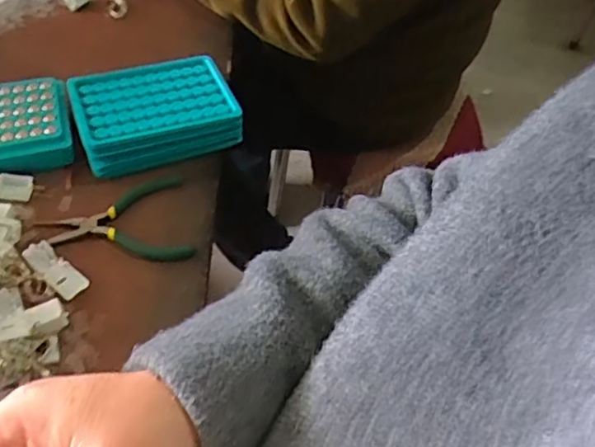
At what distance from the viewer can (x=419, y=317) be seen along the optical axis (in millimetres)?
252

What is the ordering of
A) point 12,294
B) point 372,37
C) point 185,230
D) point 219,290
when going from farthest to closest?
point 219,290
point 372,37
point 185,230
point 12,294

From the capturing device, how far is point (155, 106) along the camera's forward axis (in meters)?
0.53

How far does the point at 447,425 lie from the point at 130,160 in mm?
356

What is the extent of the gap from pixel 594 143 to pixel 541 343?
8.1 cm

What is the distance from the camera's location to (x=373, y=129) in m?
0.87

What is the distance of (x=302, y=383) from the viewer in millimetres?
276

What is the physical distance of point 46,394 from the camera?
0.25m

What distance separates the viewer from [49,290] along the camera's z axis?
438 millimetres

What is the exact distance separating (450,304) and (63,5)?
63.7 cm

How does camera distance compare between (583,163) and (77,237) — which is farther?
(77,237)

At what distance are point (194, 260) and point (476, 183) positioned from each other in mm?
267

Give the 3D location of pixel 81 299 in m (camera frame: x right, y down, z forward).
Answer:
(-0.156, 0.055, 0.431)

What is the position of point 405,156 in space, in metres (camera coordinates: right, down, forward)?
(0.177, -0.109, 0.970)

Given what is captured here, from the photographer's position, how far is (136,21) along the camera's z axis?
698mm

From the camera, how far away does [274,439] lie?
273 millimetres

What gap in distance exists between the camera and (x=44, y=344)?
1.317 feet

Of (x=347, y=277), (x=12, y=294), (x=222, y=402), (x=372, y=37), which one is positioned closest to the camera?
(x=222, y=402)

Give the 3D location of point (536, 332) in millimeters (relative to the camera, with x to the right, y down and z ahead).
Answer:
(94, 43, 236)

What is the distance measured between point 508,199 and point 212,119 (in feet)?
1.07

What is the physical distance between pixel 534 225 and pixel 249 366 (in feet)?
0.45

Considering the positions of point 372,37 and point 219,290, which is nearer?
point 372,37
